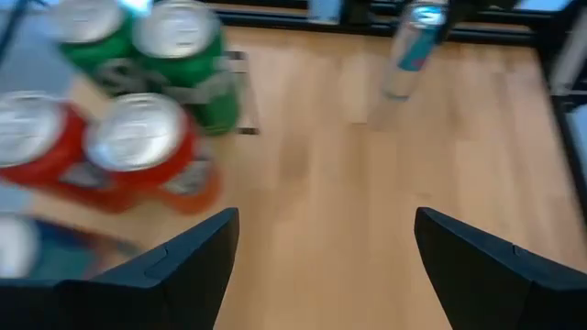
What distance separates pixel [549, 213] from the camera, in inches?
17.9 inches
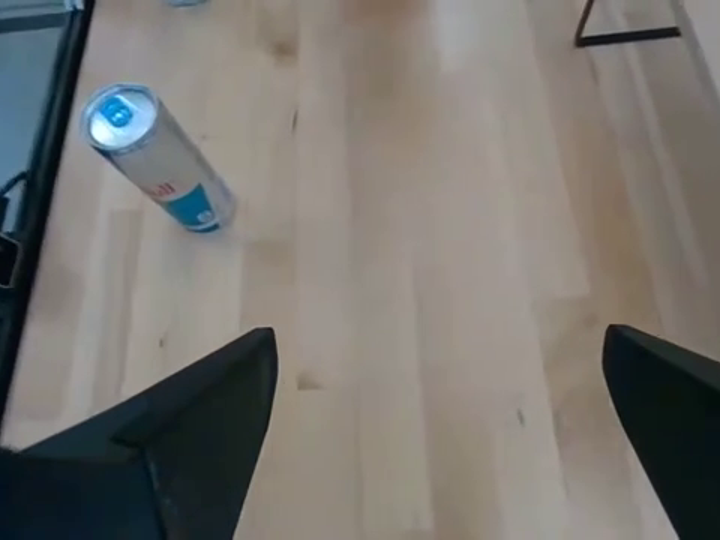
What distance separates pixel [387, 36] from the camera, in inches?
19.5 inches
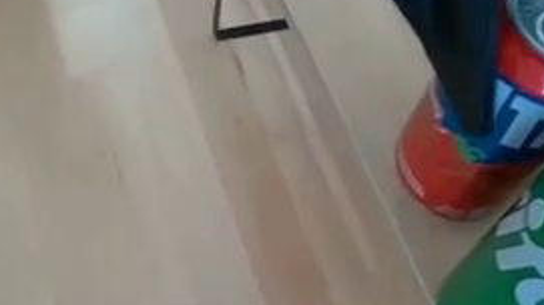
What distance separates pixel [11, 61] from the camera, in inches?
21.8 inches
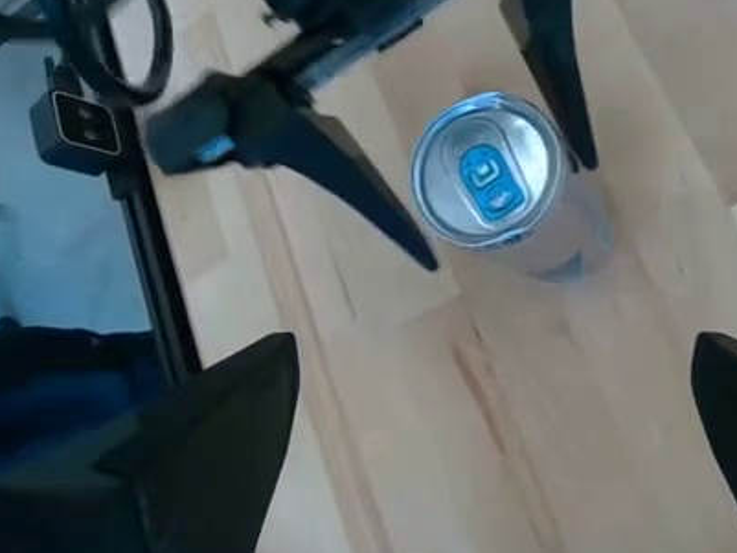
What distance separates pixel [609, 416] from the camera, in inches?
11.2 inches
